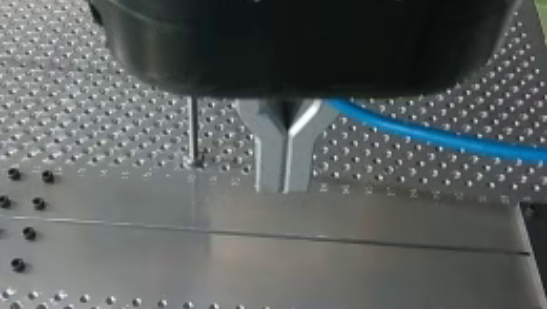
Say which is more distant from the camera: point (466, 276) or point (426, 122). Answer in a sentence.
Point (426, 122) is the farther one.
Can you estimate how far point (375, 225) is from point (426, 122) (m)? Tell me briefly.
About 0.142 meters, straight-line.
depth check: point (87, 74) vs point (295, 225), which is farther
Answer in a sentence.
That would be point (87, 74).
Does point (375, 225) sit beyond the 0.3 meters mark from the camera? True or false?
true
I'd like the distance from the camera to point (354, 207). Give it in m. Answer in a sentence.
Its depth is about 0.570 meters.
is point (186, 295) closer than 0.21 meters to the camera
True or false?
false
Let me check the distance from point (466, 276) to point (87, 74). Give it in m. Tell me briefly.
Around 0.412 meters, point to point.
